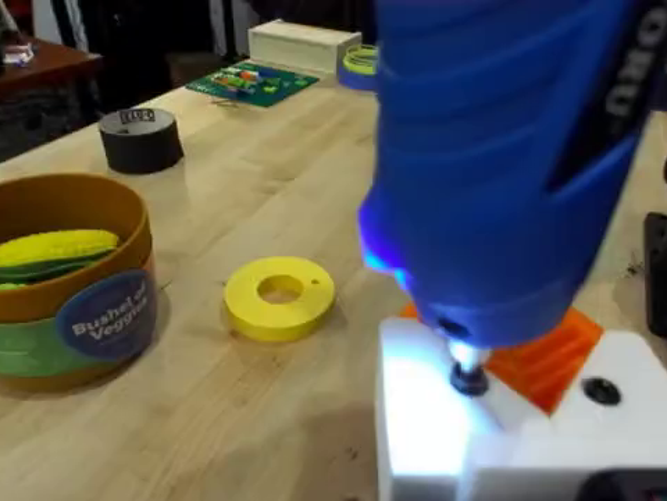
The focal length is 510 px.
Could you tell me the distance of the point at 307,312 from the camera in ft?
1.29

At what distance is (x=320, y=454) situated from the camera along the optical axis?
312 mm

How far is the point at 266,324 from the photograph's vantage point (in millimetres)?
381

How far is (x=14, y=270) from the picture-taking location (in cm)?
34.6

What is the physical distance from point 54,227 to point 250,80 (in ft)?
1.75

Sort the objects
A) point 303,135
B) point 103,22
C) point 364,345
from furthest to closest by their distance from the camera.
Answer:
1. point 103,22
2. point 303,135
3. point 364,345

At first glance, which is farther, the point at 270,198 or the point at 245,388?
the point at 270,198

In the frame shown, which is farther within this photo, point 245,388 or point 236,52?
point 236,52

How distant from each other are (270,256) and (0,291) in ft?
0.75

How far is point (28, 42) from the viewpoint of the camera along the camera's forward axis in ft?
4.53

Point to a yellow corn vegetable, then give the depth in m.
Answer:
[45,253], 0.353 m

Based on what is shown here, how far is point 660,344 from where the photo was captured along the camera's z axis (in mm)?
394

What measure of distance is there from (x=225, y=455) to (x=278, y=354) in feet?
0.28

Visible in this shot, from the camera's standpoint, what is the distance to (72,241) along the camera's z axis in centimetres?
36.4

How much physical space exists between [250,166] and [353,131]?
0.570 ft

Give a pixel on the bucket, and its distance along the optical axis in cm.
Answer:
[49,320], 30.0 cm

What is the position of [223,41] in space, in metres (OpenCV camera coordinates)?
(-0.495, -0.942, 2.316)

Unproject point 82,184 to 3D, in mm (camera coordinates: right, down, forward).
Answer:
(-189, -50, 392)

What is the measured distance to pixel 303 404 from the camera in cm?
34.2

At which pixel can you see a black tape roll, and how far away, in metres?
[141,139], 0.577 metres
